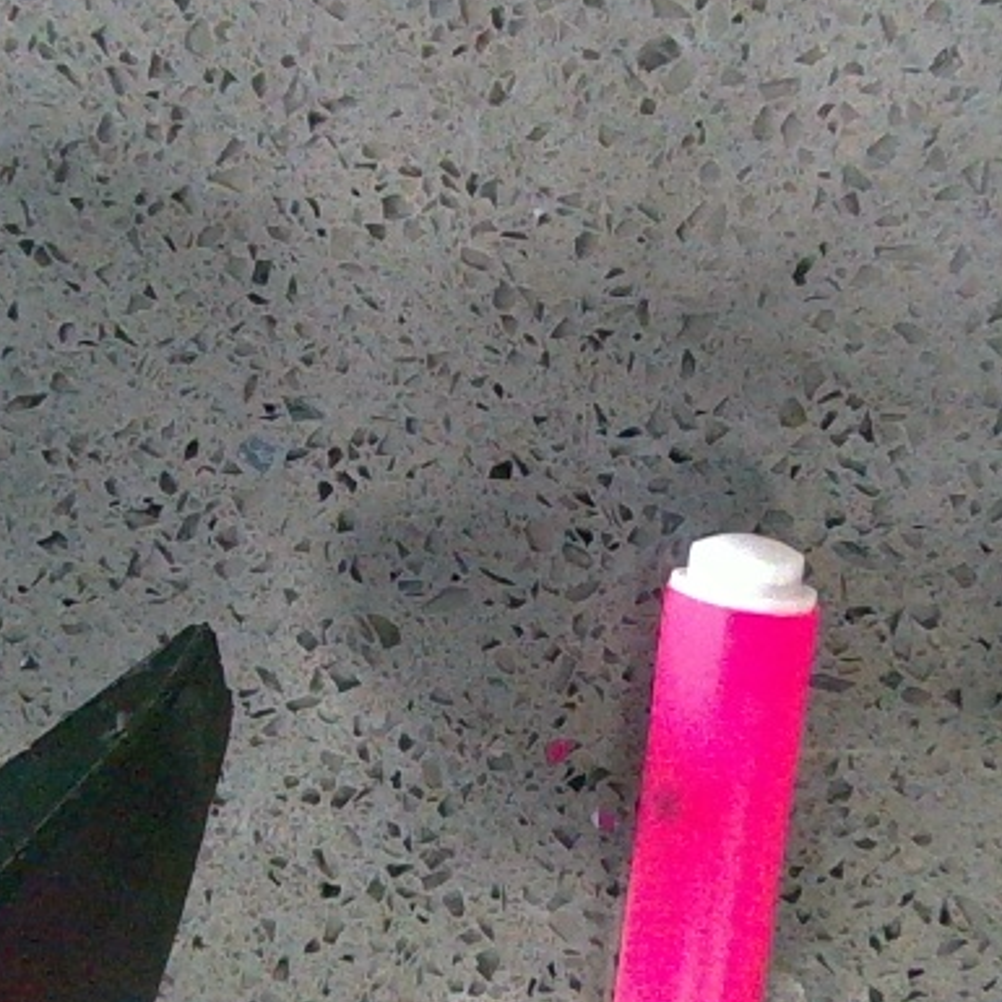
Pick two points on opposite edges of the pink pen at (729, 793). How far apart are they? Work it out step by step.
Physical span ≈ 1.5 cm
Edge pixels: (643, 782), (791, 801)
Apparent span = √((791 - 643)² + (801 - 782)²) = 149 px
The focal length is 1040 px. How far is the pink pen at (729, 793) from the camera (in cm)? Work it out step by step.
Depth = focal length × physical span / apparent span = 1040 × 1.5 / 149 = 10.5 cm
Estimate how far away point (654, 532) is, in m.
0.11
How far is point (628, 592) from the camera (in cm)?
11.3
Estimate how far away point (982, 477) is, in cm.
11.0
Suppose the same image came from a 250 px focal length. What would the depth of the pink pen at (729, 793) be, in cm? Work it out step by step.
Depth = focal length × physical span / apparent span = 250 × 1.5 / 149 = 2.5 cm
